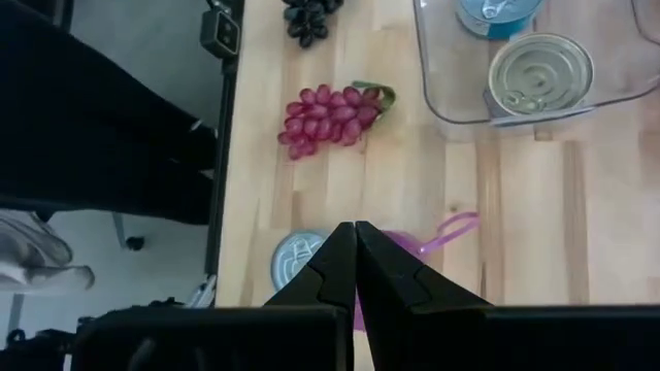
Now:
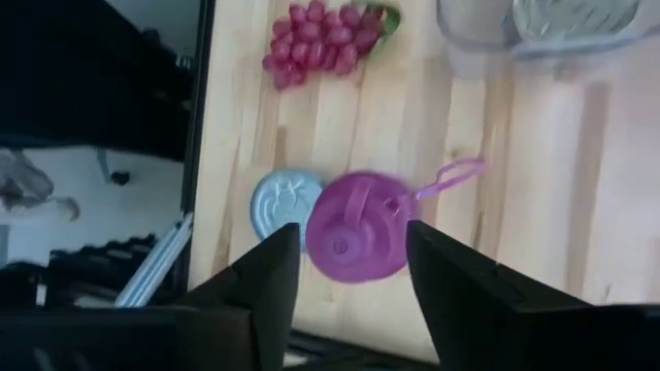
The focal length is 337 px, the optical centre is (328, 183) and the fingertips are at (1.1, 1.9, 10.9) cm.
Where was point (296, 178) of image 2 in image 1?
[312, 239]
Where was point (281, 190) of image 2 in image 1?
[298, 250]
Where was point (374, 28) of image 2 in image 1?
[373, 105]
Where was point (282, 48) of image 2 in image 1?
[295, 125]
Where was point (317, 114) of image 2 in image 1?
[327, 180]
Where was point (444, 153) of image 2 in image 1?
[445, 208]
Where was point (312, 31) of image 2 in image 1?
[321, 110]
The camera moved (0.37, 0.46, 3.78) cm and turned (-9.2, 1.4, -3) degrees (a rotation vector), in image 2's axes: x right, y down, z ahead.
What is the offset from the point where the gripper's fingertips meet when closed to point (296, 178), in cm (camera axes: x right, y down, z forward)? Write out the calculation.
In image 1: (312, 239)
Lens distortion: small
With the camera's turn undone = (312, 239) rotated by (9.2, -1.4, 3) degrees = (303, 183)
Parallax in x = 303 − 296 = 7 px, too small to triangulate
Depth ≈ 33.5 cm
Right of the camera = (x − centre x) × depth ÷ focal length = (296 − 328) × 33.5 ÷ 337 = -3.2 cm
Down from the camera = (y − centre y) × depth ÷ focal length = (178 − 183) × 33.5 ÷ 337 = -0.5 cm
From the fingertips = (right, down, depth) − fingertips = (-3.2, -0.5, 33.5) − (1.1, 1.9, 10.9) = (-4.3, -2.4, 22.6) cm
Is that point where the fingertips would close? no
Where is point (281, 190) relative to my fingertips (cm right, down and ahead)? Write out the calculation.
In image 1: (298, 250)
Lens distortion: small
With the camera's turn undone = (298, 250) rotated by (9.2, -1.4, 3) degrees = (288, 193)
Parallax in x = 288 − 281 = 7 px, too small to triangulate
Depth ≈ 33.8 cm
Right of the camera = (x − centre x) × depth ÷ focal length = (281 − 328) × 33.8 ÷ 337 = -4.7 cm
Down from the camera = (y − centre y) × depth ÷ focal length = (190 − 183) × 33.8 ÷ 337 = 0.7 cm
From the fingertips = (right, down, depth) − fingertips = (-4.7, 0.7, 33.8) − (1.1, 1.9, 10.9) = (-5.8, -1.2, 22.9) cm
Is that point where the fingertips would close? no
